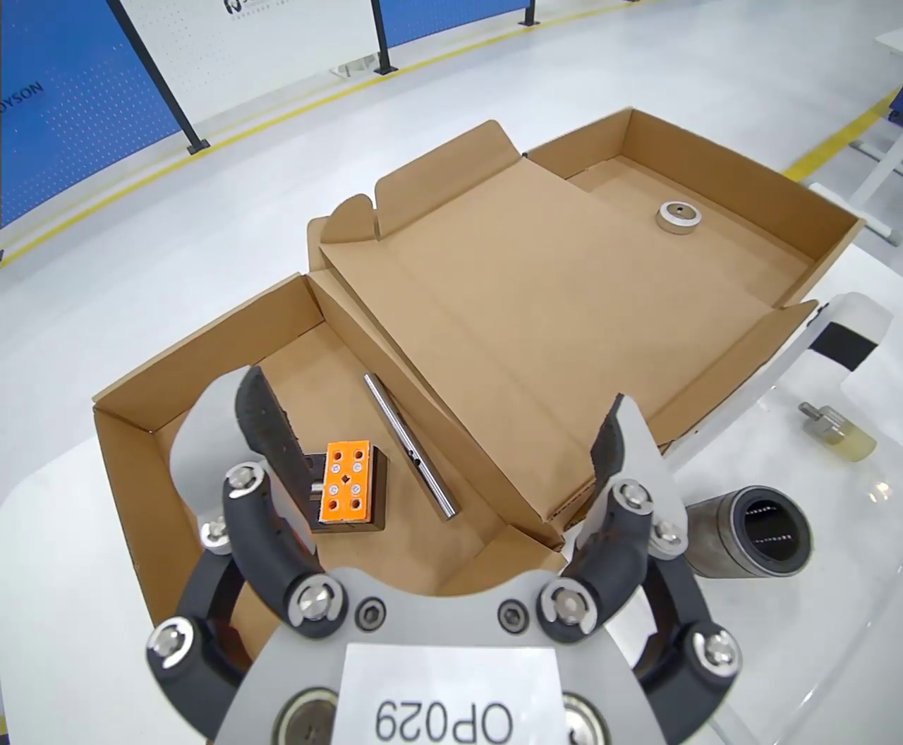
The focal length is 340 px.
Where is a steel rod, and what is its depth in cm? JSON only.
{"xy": [408, 449], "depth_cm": 28.6}
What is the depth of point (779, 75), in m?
2.176
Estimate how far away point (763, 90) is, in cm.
205.4
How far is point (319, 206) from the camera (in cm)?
169.1
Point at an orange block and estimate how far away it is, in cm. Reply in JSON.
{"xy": [345, 486], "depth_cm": 23.5}
